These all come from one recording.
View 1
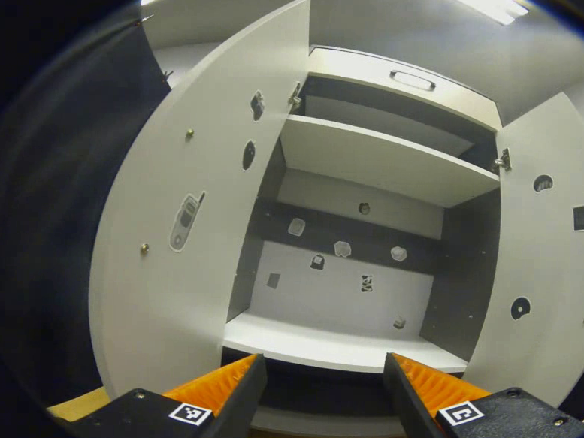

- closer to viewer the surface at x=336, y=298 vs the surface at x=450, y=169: surface at x=450, y=169
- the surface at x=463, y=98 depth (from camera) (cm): 40.9
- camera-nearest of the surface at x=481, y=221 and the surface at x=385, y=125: surface at x=481, y=221
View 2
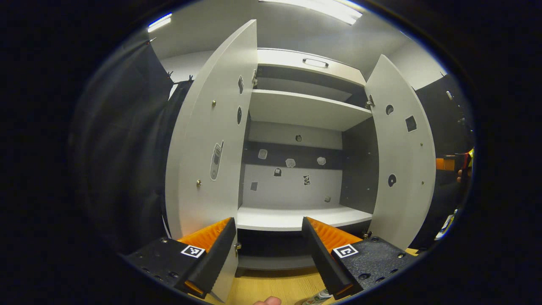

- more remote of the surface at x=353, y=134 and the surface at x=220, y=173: surface at x=353, y=134
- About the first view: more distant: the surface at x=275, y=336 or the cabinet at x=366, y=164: cabinet at x=366, y=164
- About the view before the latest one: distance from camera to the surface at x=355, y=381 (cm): 50.8
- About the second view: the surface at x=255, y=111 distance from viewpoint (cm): 52.4
